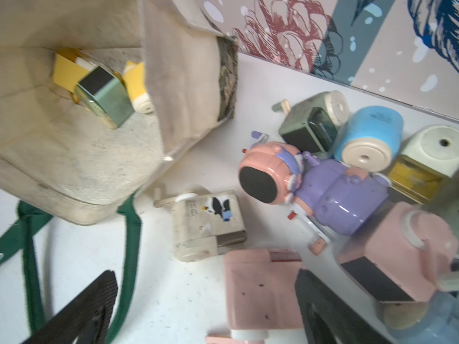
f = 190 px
**my fingertips and the cream tote bag located at <66, 154>, less than 24 cm apart?**
Nope

**Exercise: find the lateral displacement from the fingertips to the pink sharpener located at <260, 292>. Measure in cm.**
Right 4.8 cm

**Along the approach direction, how far must the gripper still advance to reach the pink sharpener located at <260, 292>? Measure in cm.**
About 5.0 cm

**Vertical offset of the pink sharpener located at <260, 292> w.r.t. gripper axis, gripper frame. Measure in cm.**
Down 8.5 cm

